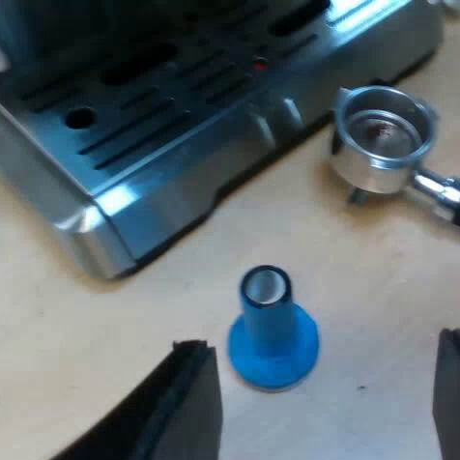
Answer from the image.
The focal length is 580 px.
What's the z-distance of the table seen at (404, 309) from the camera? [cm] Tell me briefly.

It's about 34.5 cm away.

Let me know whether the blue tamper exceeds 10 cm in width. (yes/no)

no

